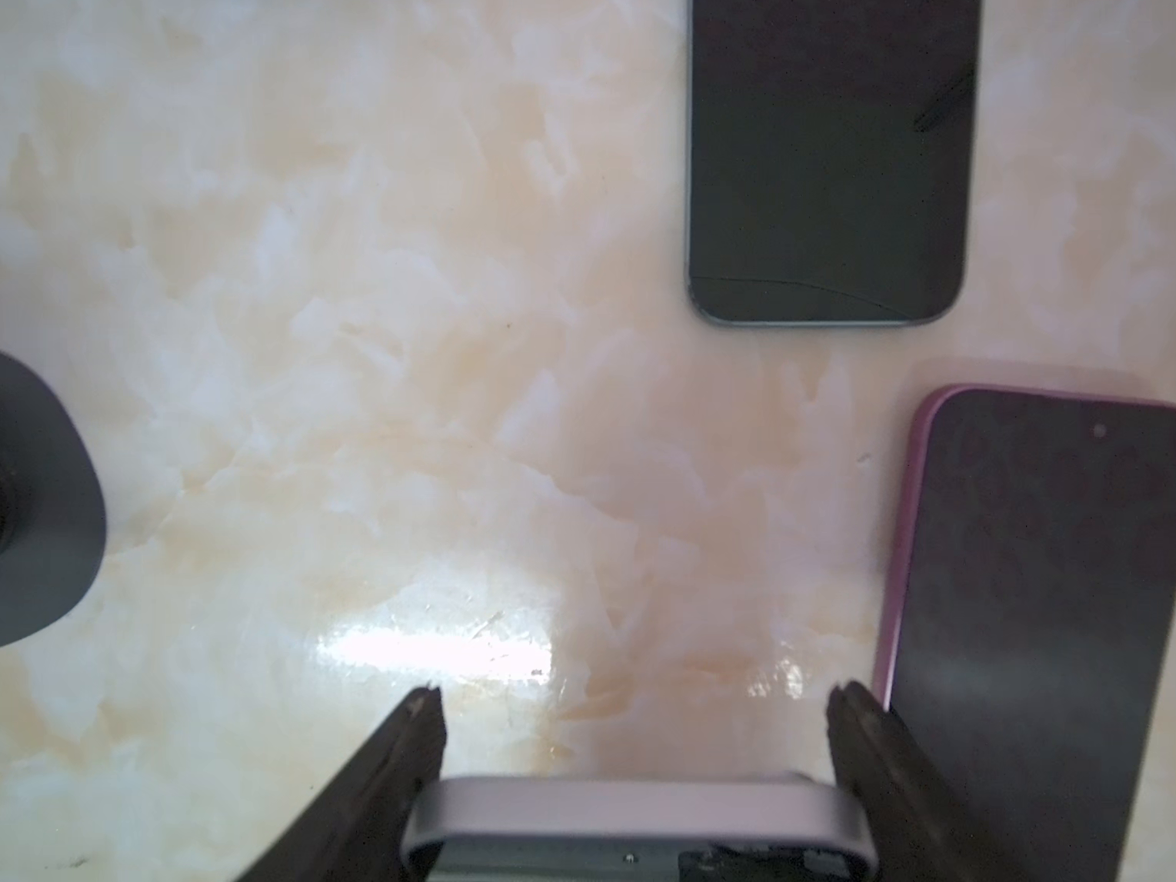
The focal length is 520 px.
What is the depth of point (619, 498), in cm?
14.6
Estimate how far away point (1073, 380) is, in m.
0.14
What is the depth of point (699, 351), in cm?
14.3
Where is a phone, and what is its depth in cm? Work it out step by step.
Location: (1051, 483)
Endpoints: (886, 608), (1164, 652)
Apparent size = sqrt((1164 - 886)^2 + (652 - 608)^2) = 281 px
Actual size: about 7.2 cm
Distance from the camera = focal length * actual size / apparent size = 520 * 7.2 / 281 = 13.3 cm
